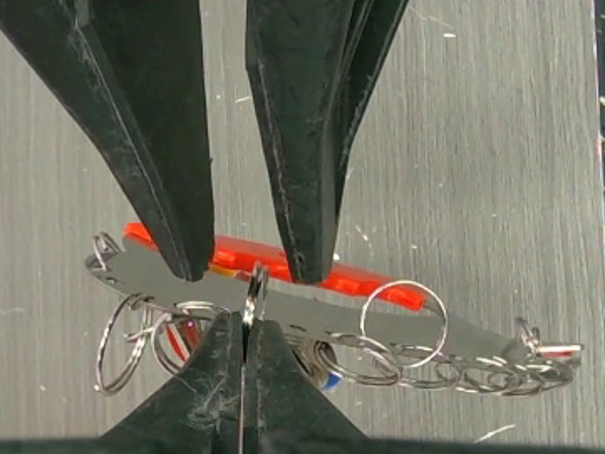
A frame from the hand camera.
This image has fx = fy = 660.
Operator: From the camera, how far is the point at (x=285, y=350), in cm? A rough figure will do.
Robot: 12 cm
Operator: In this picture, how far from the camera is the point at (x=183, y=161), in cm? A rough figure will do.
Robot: 13 cm
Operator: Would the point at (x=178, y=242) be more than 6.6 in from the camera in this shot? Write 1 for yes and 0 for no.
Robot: 0
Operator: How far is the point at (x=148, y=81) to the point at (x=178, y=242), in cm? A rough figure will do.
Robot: 3 cm
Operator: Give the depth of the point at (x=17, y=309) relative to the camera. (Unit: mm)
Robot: 629 mm
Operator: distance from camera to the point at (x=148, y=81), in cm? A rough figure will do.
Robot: 11 cm
